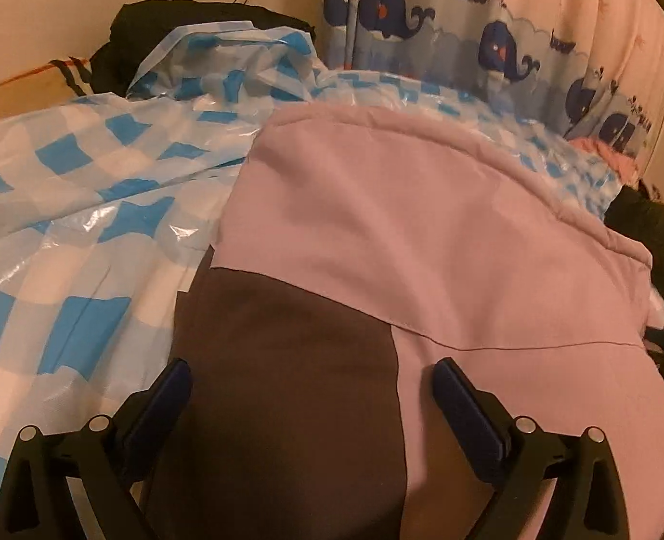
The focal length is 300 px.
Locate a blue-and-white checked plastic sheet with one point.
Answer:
[46, 195]

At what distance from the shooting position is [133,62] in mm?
364

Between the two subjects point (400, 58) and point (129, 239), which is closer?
point (129, 239)

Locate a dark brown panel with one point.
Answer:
(292, 398)

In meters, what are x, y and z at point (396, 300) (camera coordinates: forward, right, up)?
(0.131, 0.029, -0.014)

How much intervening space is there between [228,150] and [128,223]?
21.1cm

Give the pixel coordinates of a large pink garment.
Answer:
(432, 233)

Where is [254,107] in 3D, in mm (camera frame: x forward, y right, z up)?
(440, -127, 282)

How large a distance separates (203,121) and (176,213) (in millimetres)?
255

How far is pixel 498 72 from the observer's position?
755 millimetres

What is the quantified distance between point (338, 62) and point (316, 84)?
0.424 metres

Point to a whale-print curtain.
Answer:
(479,36)

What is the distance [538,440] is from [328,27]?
108.4 cm

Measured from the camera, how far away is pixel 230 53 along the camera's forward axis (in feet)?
1.293

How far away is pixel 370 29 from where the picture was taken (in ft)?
2.452

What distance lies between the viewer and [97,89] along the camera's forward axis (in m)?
0.359

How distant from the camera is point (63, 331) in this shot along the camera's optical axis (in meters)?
0.117

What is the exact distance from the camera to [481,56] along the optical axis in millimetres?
736

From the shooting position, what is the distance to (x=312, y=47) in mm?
470

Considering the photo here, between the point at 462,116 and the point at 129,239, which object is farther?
the point at 462,116

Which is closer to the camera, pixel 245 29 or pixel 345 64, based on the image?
pixel 245 29
